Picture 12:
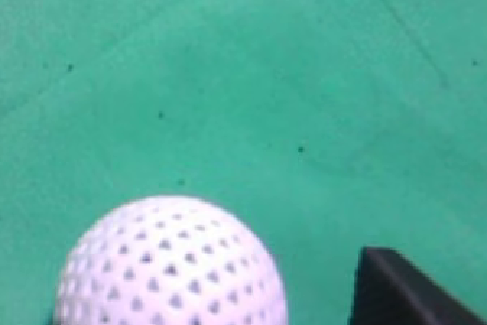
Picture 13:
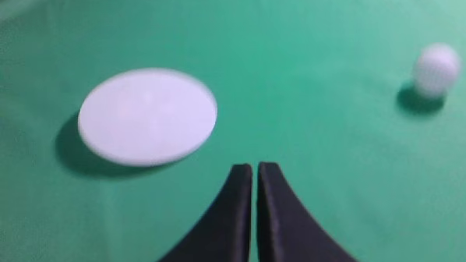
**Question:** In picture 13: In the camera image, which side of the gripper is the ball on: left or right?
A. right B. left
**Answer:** A.

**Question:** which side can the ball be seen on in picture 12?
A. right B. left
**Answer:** B.

